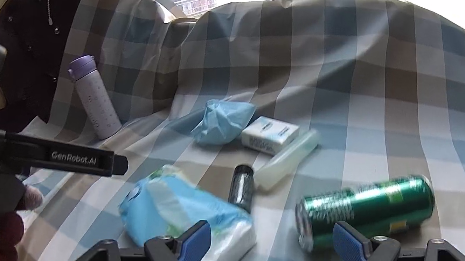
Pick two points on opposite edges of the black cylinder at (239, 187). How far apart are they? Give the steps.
Actual size ≈ 2.8 cm
Edge pixels: (230, 186), (254, 189)
Apparent size = sqrt((254 - 230)^2 + (189 - 186)^2) = 24 px
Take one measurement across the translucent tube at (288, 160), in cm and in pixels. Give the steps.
Actual size ≈ 3.2 cm
Edge pixels: (280, 151), (295, 169)
Apparent size = sqrt((295 - 280)^2 + (169 - 151)^2) = 23 px
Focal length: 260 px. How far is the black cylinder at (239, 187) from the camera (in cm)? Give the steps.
Depth = focal length * actual size / apparent size = 260 * 2.8 / 24 = 30.3 cm
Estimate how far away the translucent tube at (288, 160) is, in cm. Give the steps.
Depth = focal length * actual size / apparent size = 260 * 3.2 / 23 = 36.2 cm
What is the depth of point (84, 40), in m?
0.449
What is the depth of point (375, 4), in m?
0.409
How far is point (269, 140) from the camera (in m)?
0.365
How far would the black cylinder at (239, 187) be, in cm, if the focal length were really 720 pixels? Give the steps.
Depth = focal length * actual size / apparent size = 720 * 2.8 / 24 = 84.0 cm
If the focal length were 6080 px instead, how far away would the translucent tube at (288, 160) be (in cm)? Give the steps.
Depth = focal length * actual size / apparent size = 6080 * 3.2 / 23 = 845.9 cm
